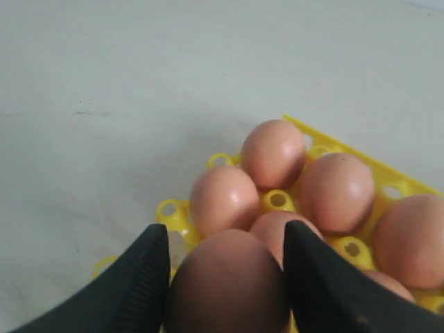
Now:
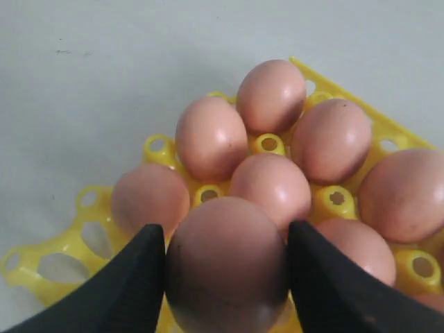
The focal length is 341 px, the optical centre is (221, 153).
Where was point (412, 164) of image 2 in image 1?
[419, 210]
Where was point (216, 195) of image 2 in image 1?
hidden
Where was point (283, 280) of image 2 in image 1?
on the gripper
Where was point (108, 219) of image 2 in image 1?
hidden
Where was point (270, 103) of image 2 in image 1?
[275, 161]
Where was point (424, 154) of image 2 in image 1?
[429, 199]
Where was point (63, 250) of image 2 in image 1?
hidden
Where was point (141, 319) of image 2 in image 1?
on the gripper
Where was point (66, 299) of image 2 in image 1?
on the gripper
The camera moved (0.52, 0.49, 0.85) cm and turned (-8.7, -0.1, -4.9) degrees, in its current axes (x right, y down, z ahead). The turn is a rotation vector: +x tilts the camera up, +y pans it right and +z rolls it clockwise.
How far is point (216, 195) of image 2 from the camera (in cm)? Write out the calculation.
Same point in image 1: hidden, so can't triangulate
Depth ≈ 18.5 cm
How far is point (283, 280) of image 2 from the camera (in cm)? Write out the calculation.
Same point in image 1: it moves with the camera, so can't triangulate
Depth ≈ 10.2 cm
